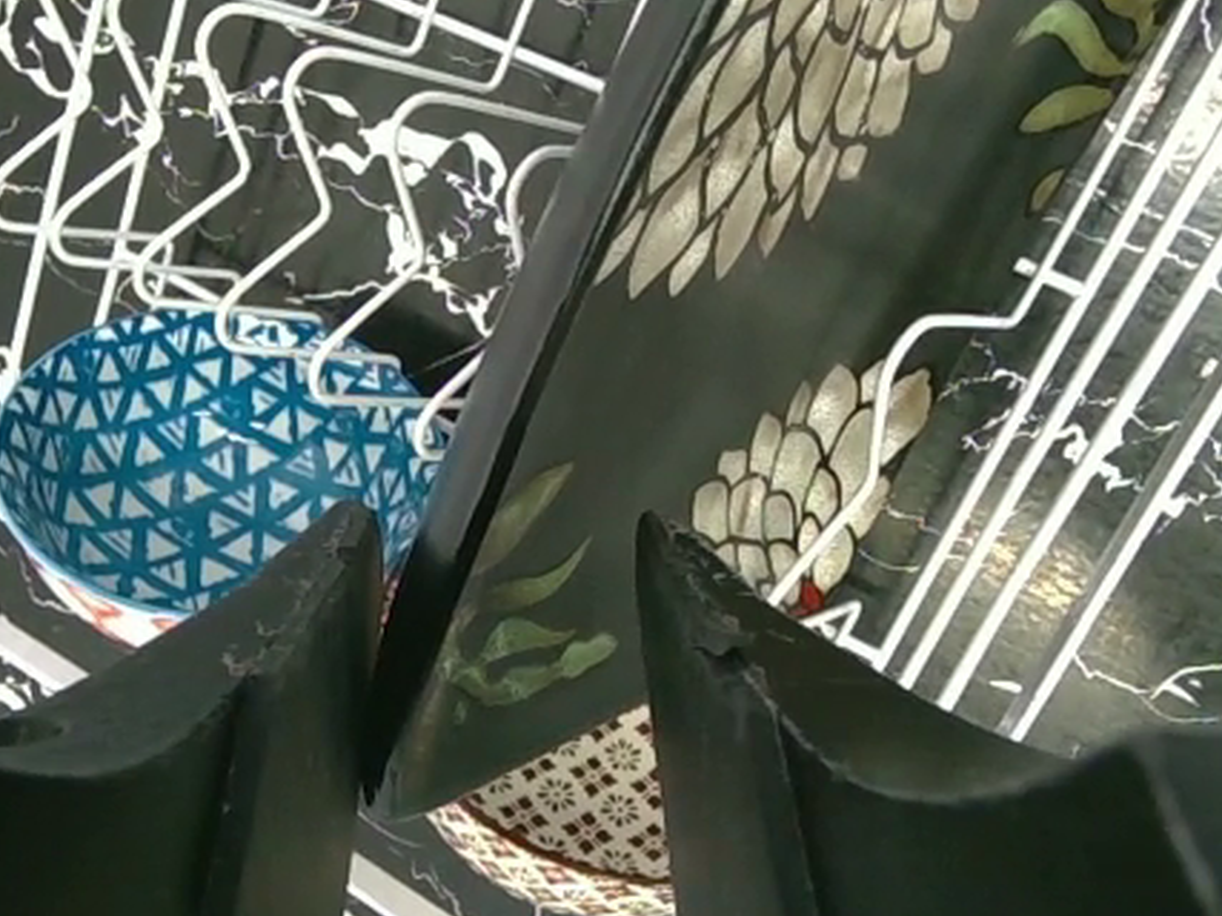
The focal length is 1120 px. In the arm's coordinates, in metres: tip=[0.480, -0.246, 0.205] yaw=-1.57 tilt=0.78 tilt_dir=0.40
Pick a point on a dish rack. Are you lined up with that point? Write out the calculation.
Dish rack: pixel (121, 7)
Spot straight below the gripper: (570, 497)
Gap right in the image ≈ -0.220 m
Gap up in the image ≈ 0.111 m
Image right, in the arm's axes = (cos(yaw), sin(yaw)) = (cos(-1.57), sin(-1.57)) = (0.001, -1.000)
Image up, in the arm's axes = (-sin(yaw), cos(yaw)) = (1.000, 0.001)
Move = gap right × image right + gap up × image up = -0.220 × (0.001, -1.000) + 0.111 × (1.000, 0.001) = (0.111, 0.220) m
New position = tip + move = (0.480, -0.246) + (0.111, 0.220) = (0.591, -0.026) m
Length of the move = √(0.111² + 0.220²) = 0.246 m
Lined up (within 0.02 m)? 0.246 ≥ 0.02, so no
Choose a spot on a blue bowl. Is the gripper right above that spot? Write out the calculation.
Blue bowl: pixel (161, 453)
Spot straight below the gripper: (570, 497)
Gap right in the image ≈ -0.169 m
Gap up in the image ≈ -0.030 m, ignoring height (the point only appears above the landing spot because of the viewpoint)
Image right, in the arm's axes = (cos(yaw), sin(yaw)) = (cos(-1.57), sin(-1.57)) = (0.001, -1.000)
Image up, in the arm's axes = (-sin(yaw), cos(yaw)) = (1.000, 0.001)
Move = gap right × image right + gap up × image up = -0.169 × (0.001, -1.000) + (-0.030) × (1.000, 0.001) = (-0.030, 0.169) m
New position = tip + move = (0.480, -0.246) + (-0.030, 0.169) = (0.450, -0.077) m
Length of the move = √((-0.030)² + 0.169²) = 0.172 m
Lined up (within 0.02 m)? 0.172 ≥ 0.02, so no
